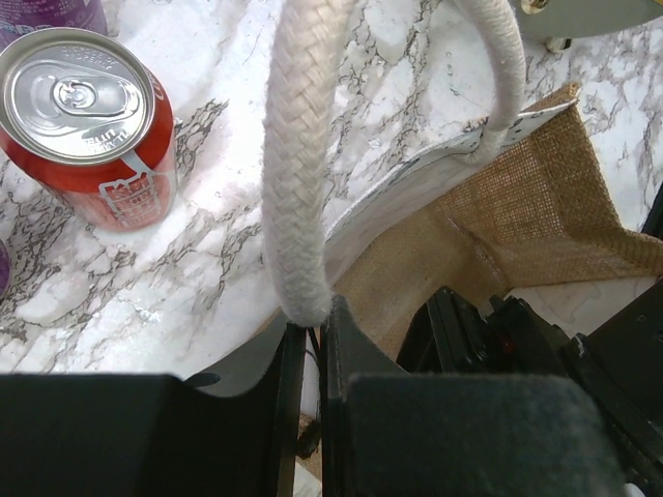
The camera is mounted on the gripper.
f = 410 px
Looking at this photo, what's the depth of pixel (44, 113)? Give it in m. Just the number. 0.146
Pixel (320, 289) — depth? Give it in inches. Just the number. 3.6
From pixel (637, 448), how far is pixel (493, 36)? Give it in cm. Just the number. 12.1
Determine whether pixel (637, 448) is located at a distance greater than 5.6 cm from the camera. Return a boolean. True
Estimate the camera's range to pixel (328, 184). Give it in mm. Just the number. 306
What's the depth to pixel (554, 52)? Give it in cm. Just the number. 40.6
